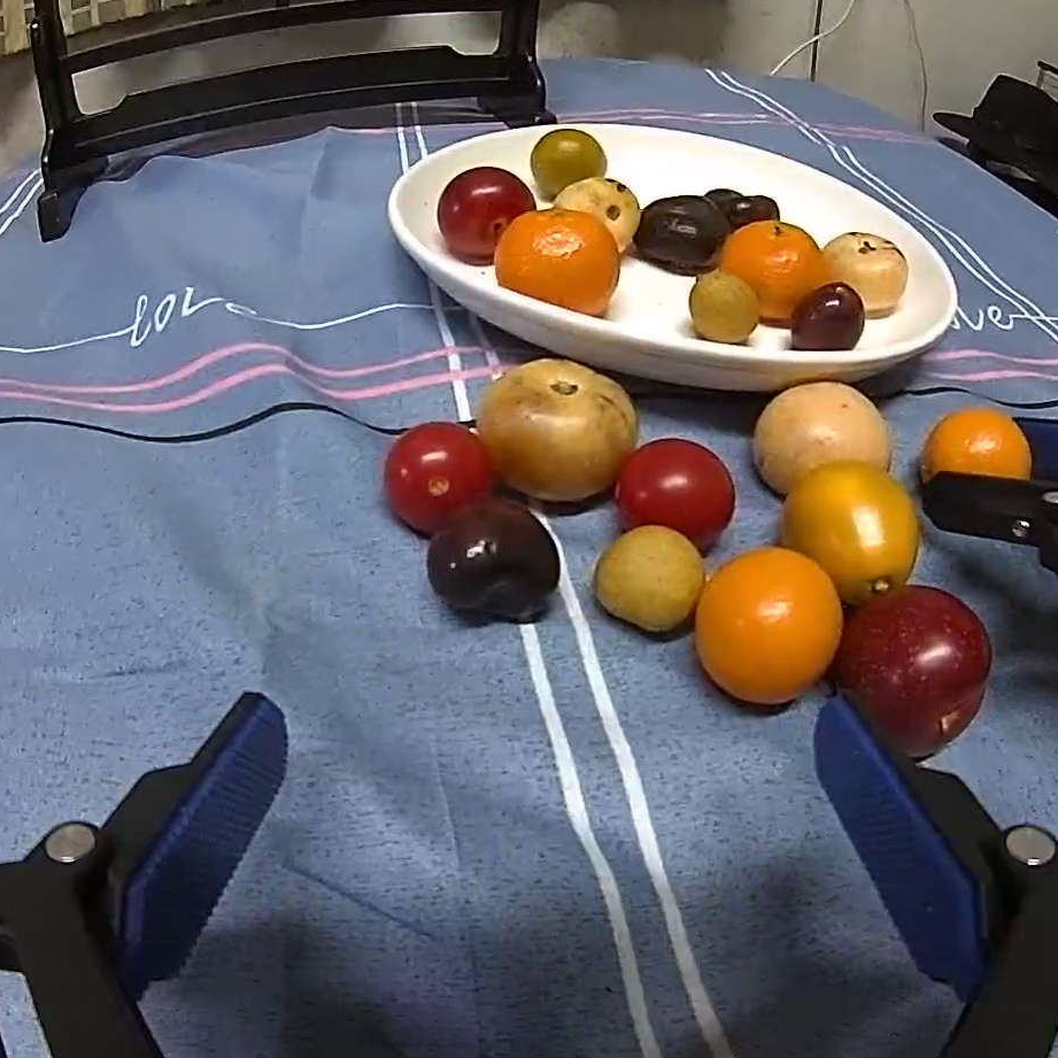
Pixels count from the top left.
If the photo is flipped horizontally, on which side of the dark plum at (492,561) would the red plum at (914,663) appear: left or right?

left

To shift a zoomed-in viewing window from the dark plum at (492,561) over to the red plum at (914,663), would the window move right or left?

right

